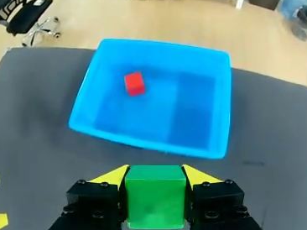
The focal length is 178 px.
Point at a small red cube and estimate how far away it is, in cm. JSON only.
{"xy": [134, 83], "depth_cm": 30.3}
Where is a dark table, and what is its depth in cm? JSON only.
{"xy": [280, 160], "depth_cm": 26.4}
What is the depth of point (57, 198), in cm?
26.4
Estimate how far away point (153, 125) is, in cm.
30.4
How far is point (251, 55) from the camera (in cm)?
119.7
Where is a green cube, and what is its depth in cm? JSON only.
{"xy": [154, 198], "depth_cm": 8.7}
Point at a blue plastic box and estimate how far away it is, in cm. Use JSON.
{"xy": [146, 142], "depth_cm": 22.5}
